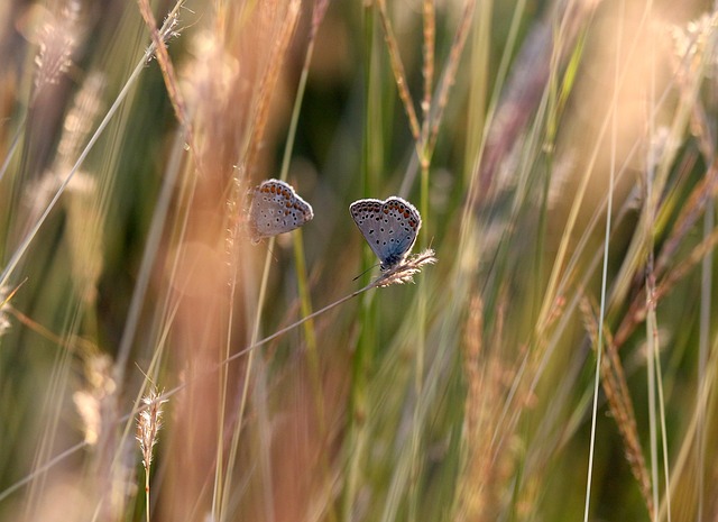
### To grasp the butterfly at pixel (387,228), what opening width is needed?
It's about 1.6 cm across.

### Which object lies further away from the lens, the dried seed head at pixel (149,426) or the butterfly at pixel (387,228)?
The butterfly is further away.

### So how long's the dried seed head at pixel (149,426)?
It's 1.6 cm long.

